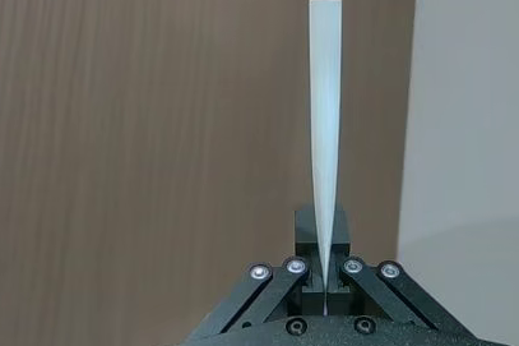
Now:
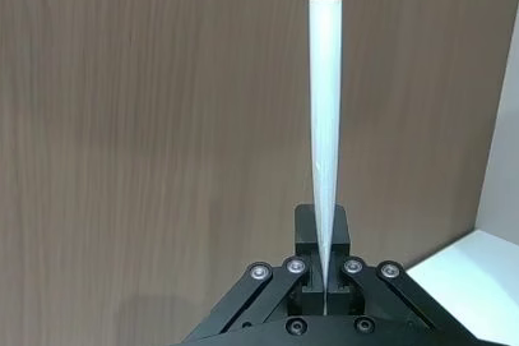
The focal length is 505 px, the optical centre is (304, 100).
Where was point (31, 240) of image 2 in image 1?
out of view
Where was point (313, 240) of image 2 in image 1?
on the gripper
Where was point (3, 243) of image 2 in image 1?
out of view
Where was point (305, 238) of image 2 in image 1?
on the gripper
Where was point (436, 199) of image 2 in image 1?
out of view
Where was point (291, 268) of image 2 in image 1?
on the gripper
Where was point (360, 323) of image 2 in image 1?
on the gripper
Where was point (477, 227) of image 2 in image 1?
out of view
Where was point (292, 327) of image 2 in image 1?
on the gripper
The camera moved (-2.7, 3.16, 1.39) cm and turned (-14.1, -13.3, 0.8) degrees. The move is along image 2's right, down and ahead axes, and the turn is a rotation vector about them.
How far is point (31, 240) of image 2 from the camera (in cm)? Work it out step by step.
In image 1: out of view, so can't triangulate
Depth by eye ≈ 25.8 cm
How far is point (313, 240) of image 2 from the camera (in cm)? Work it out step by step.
In image 1: it moves with the camera, so can't triangulate
Depth by eye ≈ 16.6 cm
